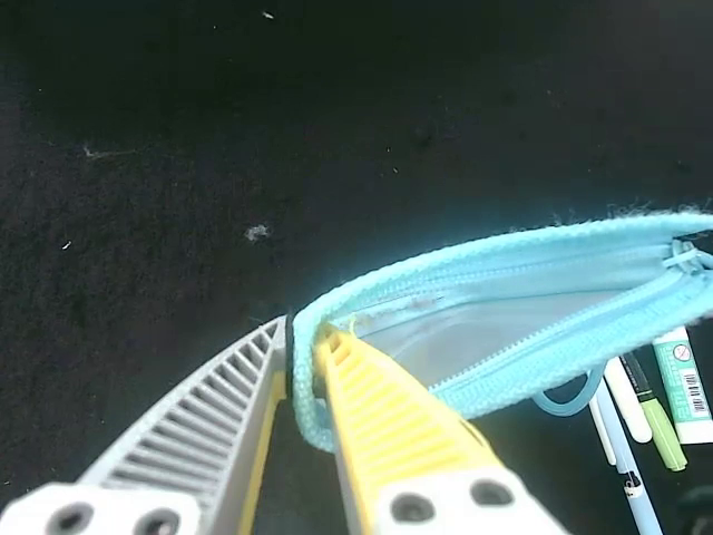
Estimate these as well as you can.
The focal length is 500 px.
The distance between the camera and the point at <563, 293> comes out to 17.7 cm.
